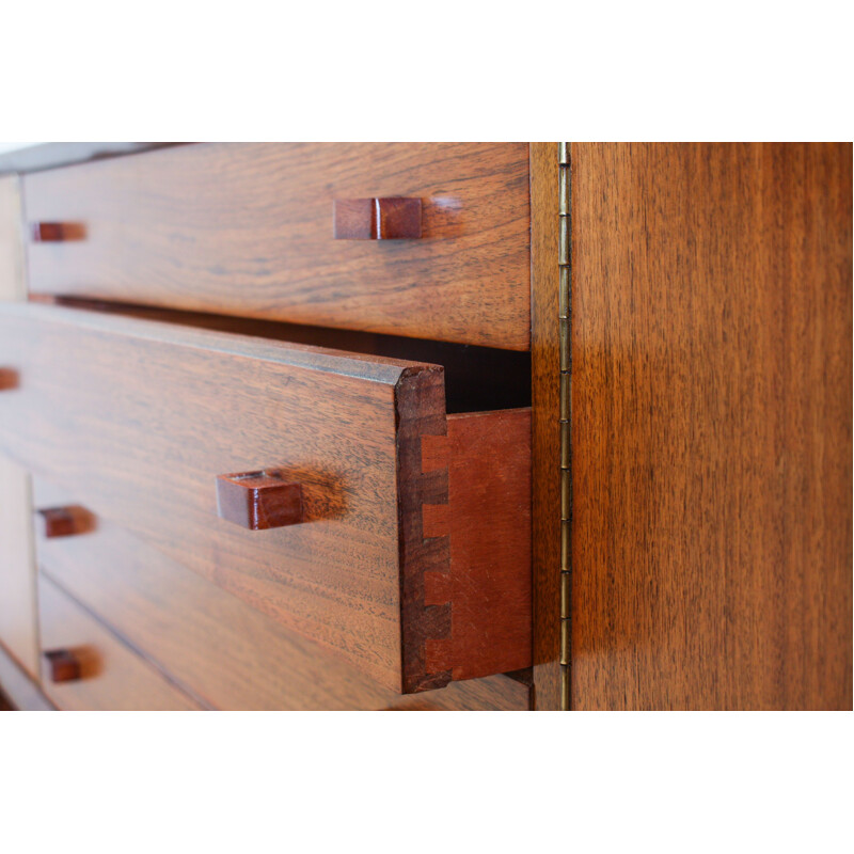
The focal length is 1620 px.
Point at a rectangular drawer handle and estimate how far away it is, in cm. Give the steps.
Pixel: (259, 500)
Edge pixels: (217, 493), (302, 506)
Size in the image = √((302 − 217)² + (506 − 493)²) = 86 px
Physical size ≈ 4.8 cm
Distance = focal length × physical size ÷ size in the image = 1620 × 4.8 ÷ 86 = 90.4 cm
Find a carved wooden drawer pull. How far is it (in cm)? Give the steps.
Pixel: (377, 219)
Edge pixels: (334, 219), (420, 219)
Size in the image = 420 − 334 = 86 px
Physical size ≈ 5.2 cm
Distance = focal length × physical size ÷ size in the image = 1620 × 5.2 ÷ 86 = 98.0 cm
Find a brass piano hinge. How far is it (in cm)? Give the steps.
Pixel: (566, 420)
Edge pixels: (566, 142), (566, 710)
Size in the image = 710 − 142 = 568 px
Physical size ≈ 33.3 cm
Distance = focal length × physical size ÷ size in the image = 1620 × 33.3 ÷ 568 = 95.0 cm
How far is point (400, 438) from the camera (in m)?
0.855
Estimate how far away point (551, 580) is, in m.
0.975
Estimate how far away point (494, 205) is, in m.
0.960
